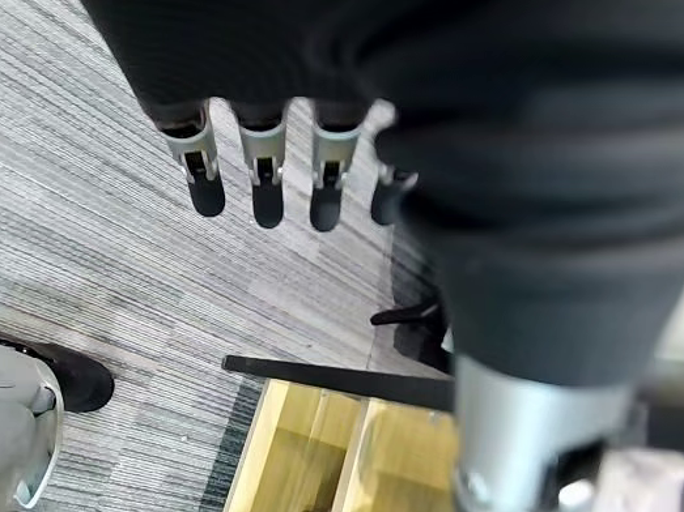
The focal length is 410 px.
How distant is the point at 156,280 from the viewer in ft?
1.812

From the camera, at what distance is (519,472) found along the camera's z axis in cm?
5.5

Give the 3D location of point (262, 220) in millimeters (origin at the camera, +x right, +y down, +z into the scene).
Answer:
(-40, -17, 201)

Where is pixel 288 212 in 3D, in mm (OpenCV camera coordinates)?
(-91, -72, 688)

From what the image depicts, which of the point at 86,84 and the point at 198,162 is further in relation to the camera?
the point at 86,84

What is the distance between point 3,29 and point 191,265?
36.2 centimetres

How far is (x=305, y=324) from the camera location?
0.679 m

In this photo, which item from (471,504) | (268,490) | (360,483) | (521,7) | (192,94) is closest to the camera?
(521,7)

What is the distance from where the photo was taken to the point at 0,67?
0.496 meters

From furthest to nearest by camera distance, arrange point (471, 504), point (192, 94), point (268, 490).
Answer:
1. point (268, 490)
2. point (192, 94)
3. point (471, 504)

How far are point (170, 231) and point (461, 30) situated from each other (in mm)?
588

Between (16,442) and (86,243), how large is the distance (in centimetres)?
34.5

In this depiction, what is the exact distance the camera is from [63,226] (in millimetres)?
503

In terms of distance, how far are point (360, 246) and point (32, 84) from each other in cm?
53.2

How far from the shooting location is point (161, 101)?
0.288 ft

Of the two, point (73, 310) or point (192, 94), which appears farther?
point (73, 310)

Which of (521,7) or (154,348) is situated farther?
(154,348)

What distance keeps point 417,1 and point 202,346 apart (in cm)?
58.9

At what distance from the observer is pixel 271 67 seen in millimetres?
69

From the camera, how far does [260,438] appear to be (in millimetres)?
497

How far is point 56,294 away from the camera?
48.7cm

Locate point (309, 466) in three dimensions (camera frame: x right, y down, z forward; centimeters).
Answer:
(-4.3, 27.6, 51.1)

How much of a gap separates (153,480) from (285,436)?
18.8 centimetres
